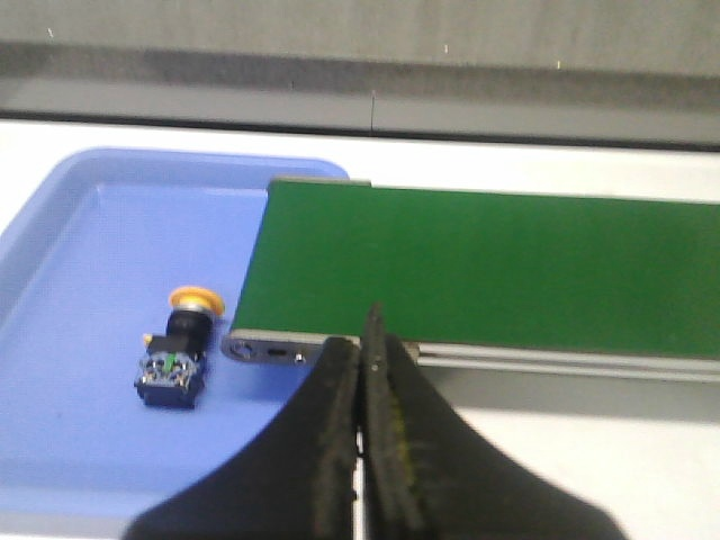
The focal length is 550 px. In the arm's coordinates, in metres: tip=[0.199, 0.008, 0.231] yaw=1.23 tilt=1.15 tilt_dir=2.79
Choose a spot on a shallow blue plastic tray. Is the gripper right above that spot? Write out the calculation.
Shallow blue plastic tray: at (124, 225)
Where the gripper would land: below the image
Offset right in the image ~ -0.189 m
Offset up in the image ~ 0.293 m
Image right, in the arm's axes = (cos(yaw), sin(yaw)) = (cos(1.23), sin(1.23)) = (0.334, 0.942)
Image up, in the arm's axes = (-sin(yaw), cos(yaw)) = (-0.942, 0.334)
Move = offset right * image right + offset up * image up = -0.189 * (0.334, 0.942) + 0.293 * (-0.942, 0.334) = (-0.339, -0.080) m
Target = tip + move = (0.199, 0.008) + (-0.339, -0.080) = (-0.140, -0.072) m
Length of the move = sqrt((-0.339)**2 + (-0.080)**2) = 0.348 m
Lined up (within 0.02 m)? 0.348 >= 0.02, so no
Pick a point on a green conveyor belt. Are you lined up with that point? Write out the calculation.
Green conveyor belt: at (488, 269)
Where the gripper would land: below the image
Offset right in the image ~ 0.092 m
Offset up in the image ~ 0.186 m
Image right, in the arm's axes = (cos(yaw), sin(yaw)) = (cos(1.23), sin(1.23)) = (0.334, 0.942)
Image up, in the arm's axes = (-sin(yaw), cos(yaw)) = (-0.942, 0.334)
Move = offset right * image right + offset up * image up = 0.092 * (0.334, 0.942) + 0.186 * (-0.942, 0.334) = (-0.144, 0.149) m
Target = tip + move = (0.199, 0.008) + (-0.144, 0.149) = (0.055, 0.157) m
Length of the move = sqrt((-0.144)**2 + 0.149**2) = 0.207 m
Lined up (within 0.02 m)? 0.207 >= 0.02, so no
